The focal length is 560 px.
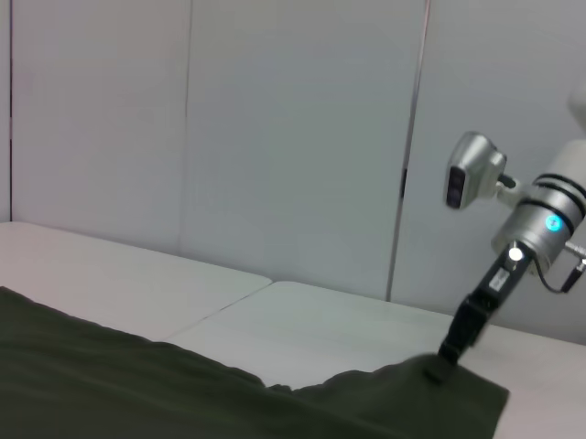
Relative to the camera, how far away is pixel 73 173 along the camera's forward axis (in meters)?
1.006

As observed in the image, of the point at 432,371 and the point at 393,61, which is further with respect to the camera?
the point at 393,61

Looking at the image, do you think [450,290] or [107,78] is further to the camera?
[107,78]

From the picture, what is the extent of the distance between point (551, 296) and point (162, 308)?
0.491m

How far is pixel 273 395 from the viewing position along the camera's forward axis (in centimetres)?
47.6

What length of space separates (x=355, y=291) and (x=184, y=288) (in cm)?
24.7

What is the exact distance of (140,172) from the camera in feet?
3.110

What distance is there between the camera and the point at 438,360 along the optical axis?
55.5 cm

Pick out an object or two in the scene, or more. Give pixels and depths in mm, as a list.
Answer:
- pale panelled wall (276, 137): 838 mm

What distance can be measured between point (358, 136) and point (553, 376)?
387 mm

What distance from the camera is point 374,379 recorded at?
542 millimetres

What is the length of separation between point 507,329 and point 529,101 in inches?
11.46

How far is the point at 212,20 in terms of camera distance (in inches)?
33.61

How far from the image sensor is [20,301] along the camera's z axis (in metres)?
0.666

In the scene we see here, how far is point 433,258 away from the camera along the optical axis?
0.767 meters

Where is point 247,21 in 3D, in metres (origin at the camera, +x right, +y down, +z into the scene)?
(-0.058, -0.298, 0.831)

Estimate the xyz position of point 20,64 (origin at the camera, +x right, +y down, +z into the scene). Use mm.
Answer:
(-480, -286, 1017)

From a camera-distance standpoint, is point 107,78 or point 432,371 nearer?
point 432,371
